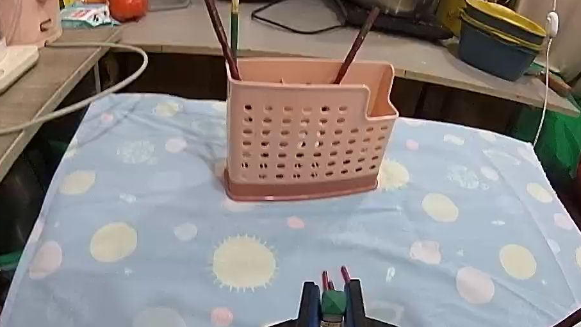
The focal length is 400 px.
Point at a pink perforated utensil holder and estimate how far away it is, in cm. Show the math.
Position in the image: (303, 136)
Edge pixels: (227, 129), (391, 129)
Apparent size = 391 - 227 = 164 px
Physical size ≈ 18.1 cm
Depth = focal length × physical size / apparent size = 400 × 18.1 / 164 = 44.1 cm
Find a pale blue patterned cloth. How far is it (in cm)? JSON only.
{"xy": [147, 281], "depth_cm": 33.4}
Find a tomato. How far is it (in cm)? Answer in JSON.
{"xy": [129, 3], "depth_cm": 69.9}
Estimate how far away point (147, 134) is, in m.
0.498
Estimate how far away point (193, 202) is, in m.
0.421
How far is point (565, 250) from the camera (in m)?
0.468
